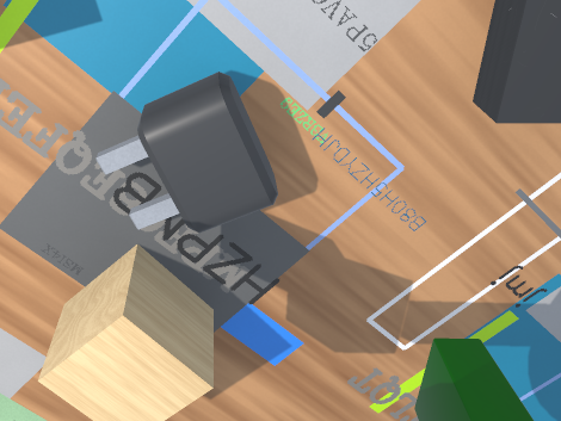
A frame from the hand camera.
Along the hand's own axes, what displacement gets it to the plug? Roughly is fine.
Right by 1 centimetre, up by 0 centimetres and forward by 8 centimetres.
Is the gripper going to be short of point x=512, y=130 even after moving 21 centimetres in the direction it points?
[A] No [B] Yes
[A]
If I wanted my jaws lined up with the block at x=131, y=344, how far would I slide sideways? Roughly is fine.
Left by 1 centimetre.
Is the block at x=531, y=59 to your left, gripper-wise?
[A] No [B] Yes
[A]
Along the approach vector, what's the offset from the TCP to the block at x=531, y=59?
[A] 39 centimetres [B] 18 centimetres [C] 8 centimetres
[C]
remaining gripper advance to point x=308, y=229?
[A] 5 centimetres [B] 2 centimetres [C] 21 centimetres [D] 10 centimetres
[D]
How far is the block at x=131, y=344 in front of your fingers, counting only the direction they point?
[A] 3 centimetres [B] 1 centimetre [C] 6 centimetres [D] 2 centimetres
[C]
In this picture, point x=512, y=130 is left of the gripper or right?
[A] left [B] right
[B]
